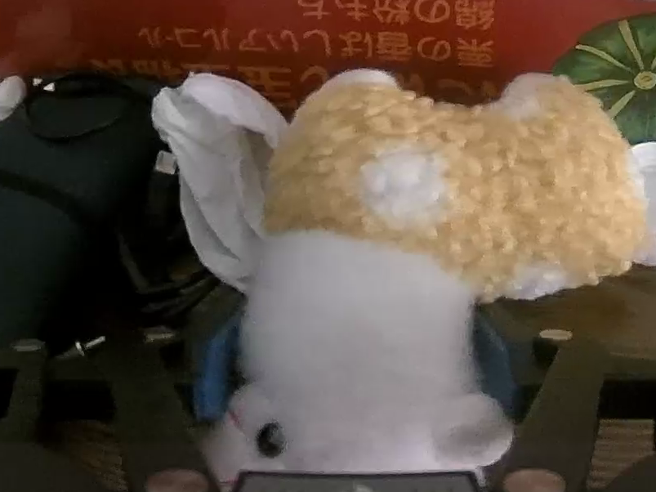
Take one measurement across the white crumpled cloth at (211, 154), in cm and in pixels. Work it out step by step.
Actual span ≈ 5.1 cm
Edges: (193, 246), (227, 78)
Span in the image = sqrt((227 - 193)^2 + (246 - 78)^2) = 171 px
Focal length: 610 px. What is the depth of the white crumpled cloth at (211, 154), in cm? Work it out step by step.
Depth = focal length * actual span / span in the image = 610 * 5.1 / 171 = 18.2 cm
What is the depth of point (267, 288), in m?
0.119
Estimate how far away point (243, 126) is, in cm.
17.6
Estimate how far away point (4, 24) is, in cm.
21.5
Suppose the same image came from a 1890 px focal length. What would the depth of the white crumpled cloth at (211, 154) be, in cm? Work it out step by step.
Depth = focal length * actual span / span in the image = 1890 * 5.1 / 171 = 56.4 cm
